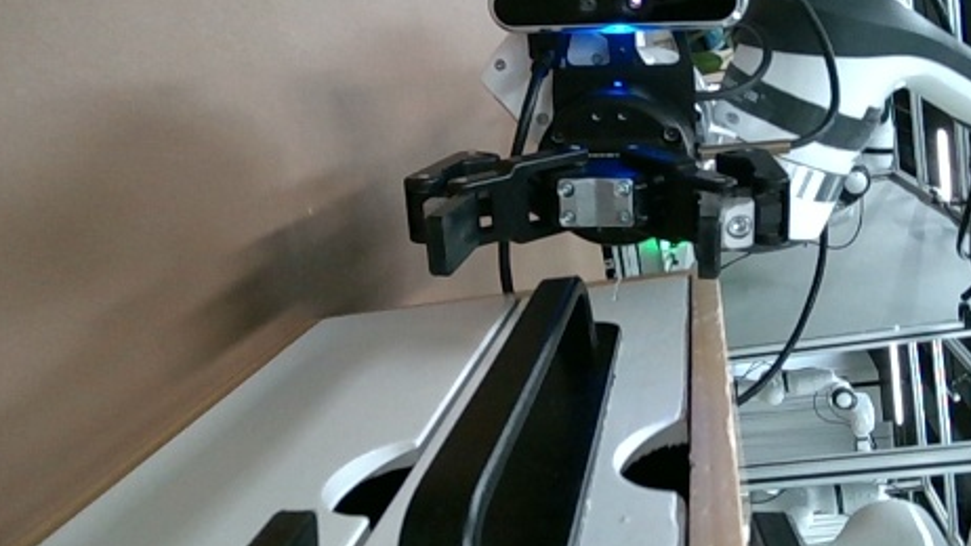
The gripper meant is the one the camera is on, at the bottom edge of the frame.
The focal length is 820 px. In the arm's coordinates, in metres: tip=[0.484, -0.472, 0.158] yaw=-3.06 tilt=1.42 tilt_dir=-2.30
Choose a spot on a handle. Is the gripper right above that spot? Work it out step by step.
Handle: at (520, 494)
Spot straight below the gripper: (487, 539)
Gap right in the image ≈ 0.019 m
Gap up in the image ≈ 0.015 m
Image right, in the arm's axes = (cos(yaw), sin(yaw)) = (cos(-3.06), sin(-3.06)) = (-0.997, -0.082)
Image up, in the arm's axes = (-sin(yaw), cos(yaw)) = (0.082, -0.997)
Move = gap right * image right + gap up * image up = 0.019 * (-0.997, -0.082) + 0.015 * (0.082, -0.997) = (-0.018, -0.017) m
Target = tip + move = (0.484, -0.472) + (-0.018, -0.017) = (0.466, -0.489) m
Distance to move = sqrt((-0.018)^2 + (-0.017)^2) = 0.025 m
Lined up (within 0.02 m)? 0.025 >= 0.02, so no
